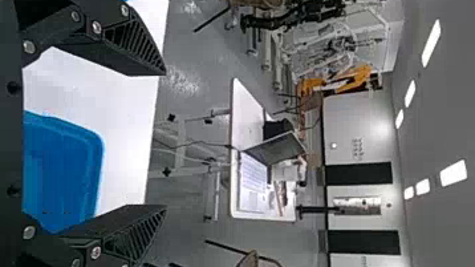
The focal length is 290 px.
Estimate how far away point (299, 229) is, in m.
5.777
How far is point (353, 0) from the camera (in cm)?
305.3
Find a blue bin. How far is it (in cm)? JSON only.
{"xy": [64, 148], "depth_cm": 37.8}
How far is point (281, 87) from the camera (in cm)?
498.9
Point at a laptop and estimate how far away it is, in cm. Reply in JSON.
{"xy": [281, 148], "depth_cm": 131.0}
